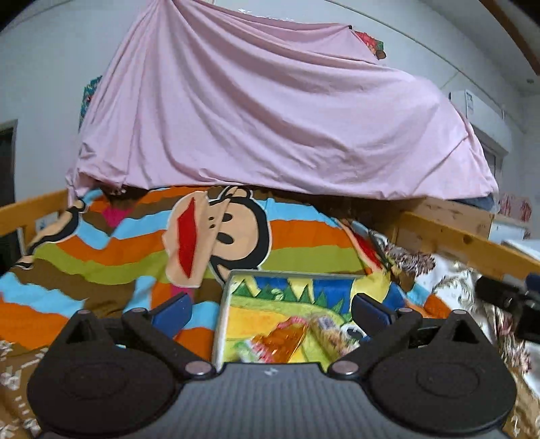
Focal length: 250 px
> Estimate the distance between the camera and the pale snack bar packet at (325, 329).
Approx. 38.6 centimeters
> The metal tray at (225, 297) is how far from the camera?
Approx. 45.3 centimeters
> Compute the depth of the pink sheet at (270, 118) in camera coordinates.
Approx. 72.7 centimeters
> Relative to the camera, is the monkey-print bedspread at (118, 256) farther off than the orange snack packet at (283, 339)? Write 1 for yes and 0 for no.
1
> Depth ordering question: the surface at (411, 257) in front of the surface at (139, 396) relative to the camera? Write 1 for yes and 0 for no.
0
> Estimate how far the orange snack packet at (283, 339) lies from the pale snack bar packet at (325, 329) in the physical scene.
Approx. 7.5 centimeters
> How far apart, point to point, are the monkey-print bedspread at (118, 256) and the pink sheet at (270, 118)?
Approx. 58.6 centimeters
